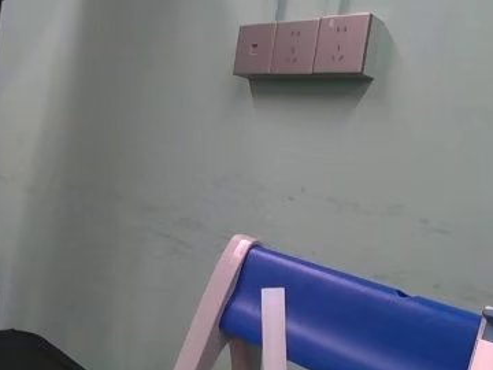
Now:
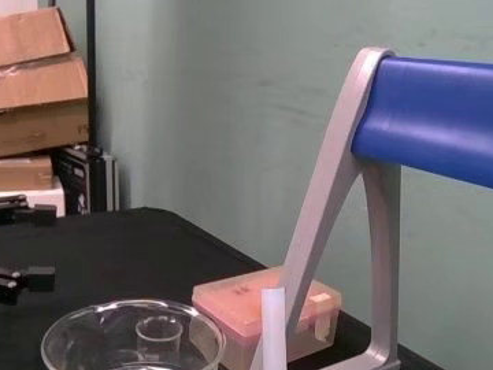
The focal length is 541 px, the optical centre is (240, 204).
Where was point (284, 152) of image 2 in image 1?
[160, 278]
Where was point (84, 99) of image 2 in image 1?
out of view
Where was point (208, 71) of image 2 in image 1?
[93, 189]
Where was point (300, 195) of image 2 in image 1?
[173, 322]
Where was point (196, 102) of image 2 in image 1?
[78, 216]
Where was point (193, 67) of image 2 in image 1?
[79, 182]
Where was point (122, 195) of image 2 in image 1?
out of view
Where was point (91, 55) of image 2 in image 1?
out of view
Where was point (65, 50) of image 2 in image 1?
out of view
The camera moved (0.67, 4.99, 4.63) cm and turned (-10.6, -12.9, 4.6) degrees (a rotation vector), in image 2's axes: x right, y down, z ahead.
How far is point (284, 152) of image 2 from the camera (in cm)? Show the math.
Same point in image 1: (160, 278)
Lens distortion: small
With the camera's turn undone = (160, 278) rotated by (10.6, 12.9, -4.6) degrees = (285, 178)
Shift in y = 178 - 152 = 26 px
Pixels from centre = 178 - 204 = -26 px
Depth = (focal length × move down - pixels from centre × move ahead) / shift = (541 × 4.99 - (-26) × 4.63) / 26 = (2699.59 - (-120.38)) / 26 = 2819.97 / 26 = 108.5 cm
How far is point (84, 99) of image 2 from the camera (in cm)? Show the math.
Same point in image 1: out of view, so can't triangulate
Depth by eye ≈ 188.4 cm
